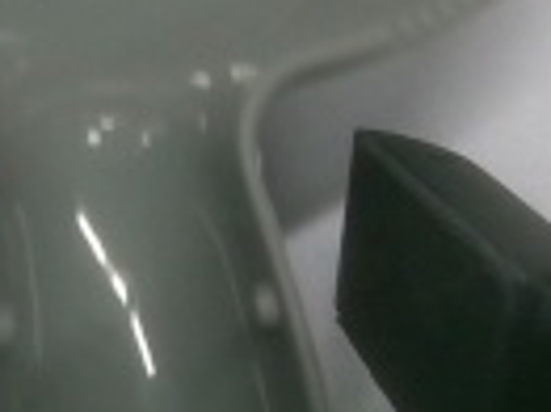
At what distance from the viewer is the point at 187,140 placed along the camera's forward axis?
8.6 cm

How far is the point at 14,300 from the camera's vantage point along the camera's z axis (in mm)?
77

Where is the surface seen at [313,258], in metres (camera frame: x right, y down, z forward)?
(0.004, 0.006, 0.110)

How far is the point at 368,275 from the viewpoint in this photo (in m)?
0.094

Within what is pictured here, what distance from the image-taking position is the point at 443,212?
3.30 inches

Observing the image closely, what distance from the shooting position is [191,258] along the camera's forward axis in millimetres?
82

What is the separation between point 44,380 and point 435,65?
8.9 centimetres

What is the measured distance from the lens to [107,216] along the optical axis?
81 mm

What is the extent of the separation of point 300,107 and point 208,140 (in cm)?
3.5

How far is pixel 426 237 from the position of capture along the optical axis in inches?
3.36

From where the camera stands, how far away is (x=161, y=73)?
0.089m

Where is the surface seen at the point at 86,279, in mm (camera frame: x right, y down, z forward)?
(-16, 6, 78)

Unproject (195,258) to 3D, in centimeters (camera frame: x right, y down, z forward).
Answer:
(-0.7, 0.5, 8.2)

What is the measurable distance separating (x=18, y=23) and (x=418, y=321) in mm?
58

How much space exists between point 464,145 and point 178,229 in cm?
6.9

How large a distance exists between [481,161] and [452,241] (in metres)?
0.061

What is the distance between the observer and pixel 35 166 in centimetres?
8.1
